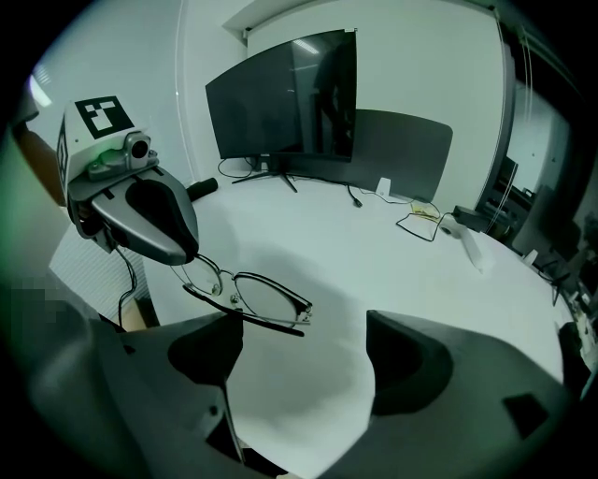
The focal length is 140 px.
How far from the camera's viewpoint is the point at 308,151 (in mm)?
400

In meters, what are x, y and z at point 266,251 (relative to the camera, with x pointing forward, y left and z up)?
(0.241, 0.059, -0.017)

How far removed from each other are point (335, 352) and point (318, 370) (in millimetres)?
26

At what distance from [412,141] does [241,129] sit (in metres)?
0.60

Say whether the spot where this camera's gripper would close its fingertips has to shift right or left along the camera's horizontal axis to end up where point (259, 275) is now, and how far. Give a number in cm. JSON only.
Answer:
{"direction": "left", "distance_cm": 5.4}

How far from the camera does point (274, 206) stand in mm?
379

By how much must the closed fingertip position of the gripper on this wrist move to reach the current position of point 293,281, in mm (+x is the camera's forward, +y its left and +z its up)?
(85, 3, -2)

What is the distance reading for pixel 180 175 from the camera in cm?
65.3

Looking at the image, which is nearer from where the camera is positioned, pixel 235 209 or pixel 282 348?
pixel 282 348

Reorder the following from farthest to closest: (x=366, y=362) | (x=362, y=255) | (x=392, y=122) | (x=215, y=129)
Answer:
(x=215, y=129)
(x=392, y=122)
(x=362, y=255)
(x=366, y=362)

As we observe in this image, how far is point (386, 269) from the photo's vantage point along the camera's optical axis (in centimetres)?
19.7

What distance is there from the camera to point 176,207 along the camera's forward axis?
110mm

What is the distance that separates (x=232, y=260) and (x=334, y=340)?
194 mm

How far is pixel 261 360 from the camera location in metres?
0.12

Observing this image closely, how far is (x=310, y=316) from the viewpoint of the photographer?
15.2 centimetres

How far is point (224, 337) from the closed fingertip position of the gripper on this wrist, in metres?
0.06

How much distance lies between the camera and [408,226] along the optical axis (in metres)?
0.29

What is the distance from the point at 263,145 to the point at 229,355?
1.931 feet

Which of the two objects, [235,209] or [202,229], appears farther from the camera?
[235,209]

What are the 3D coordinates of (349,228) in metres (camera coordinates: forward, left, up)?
(0.284, -0.101, 0.026)

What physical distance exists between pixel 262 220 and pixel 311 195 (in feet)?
0.62

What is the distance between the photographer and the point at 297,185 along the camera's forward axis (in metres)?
0.50

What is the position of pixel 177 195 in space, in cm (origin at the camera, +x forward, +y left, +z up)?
(11.9, 13.1, 4.8)

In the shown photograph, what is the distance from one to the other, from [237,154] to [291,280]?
2.080ft

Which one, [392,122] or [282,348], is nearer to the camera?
[282,348]

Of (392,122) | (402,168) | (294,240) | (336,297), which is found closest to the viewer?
(336,297)

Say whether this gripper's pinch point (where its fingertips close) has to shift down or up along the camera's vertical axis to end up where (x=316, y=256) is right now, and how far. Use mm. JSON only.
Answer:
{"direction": "up", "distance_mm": 28}
